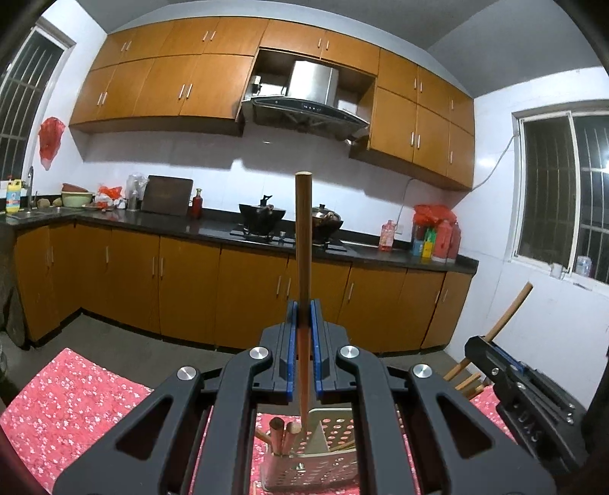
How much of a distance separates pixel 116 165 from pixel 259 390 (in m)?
2.297

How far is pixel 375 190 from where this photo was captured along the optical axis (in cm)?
191.5

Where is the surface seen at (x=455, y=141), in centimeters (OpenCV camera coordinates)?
(131.0, -91.2, 157.6)

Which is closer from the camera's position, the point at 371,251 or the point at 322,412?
the point at 322,412

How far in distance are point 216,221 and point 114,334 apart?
1.136m

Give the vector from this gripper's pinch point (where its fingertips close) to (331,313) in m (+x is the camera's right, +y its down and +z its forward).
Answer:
(0.174, 0.375, 1.285)

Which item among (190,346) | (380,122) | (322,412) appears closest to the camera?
(322,412)

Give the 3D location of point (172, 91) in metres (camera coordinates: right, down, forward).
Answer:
(-0.897, -1.070, 1.160)

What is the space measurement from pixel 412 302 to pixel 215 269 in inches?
51.84

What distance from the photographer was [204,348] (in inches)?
52.81

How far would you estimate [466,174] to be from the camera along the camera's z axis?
165.0 cm

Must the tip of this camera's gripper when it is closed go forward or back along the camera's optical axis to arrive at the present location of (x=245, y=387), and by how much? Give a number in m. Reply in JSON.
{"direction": "back", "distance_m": 0.073}

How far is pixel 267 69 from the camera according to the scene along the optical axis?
1.489 meters

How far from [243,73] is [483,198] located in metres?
2.121

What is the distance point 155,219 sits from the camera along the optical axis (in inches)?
52.85

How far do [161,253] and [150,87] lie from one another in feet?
3.979

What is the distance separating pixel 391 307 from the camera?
1.488m

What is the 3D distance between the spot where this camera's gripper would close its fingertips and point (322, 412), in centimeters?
18.4

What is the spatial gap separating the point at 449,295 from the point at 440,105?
160.3cm

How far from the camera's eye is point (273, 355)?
7.6cm

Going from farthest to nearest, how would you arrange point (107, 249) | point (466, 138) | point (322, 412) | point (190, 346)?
point (466, 138) → point (190, 346) → point (107, 249) → point (322, 412)

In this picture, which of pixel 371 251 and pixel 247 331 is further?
pixel 371 251

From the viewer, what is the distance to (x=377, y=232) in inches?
77.72

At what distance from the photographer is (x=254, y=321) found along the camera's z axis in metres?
1.339

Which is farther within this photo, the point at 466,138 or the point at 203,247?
the point at 466,138

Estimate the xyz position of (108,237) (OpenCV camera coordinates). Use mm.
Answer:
(-1210, -61, 1084)

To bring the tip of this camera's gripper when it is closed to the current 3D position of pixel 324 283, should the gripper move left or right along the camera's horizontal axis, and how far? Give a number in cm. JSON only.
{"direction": "right", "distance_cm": 12.2}
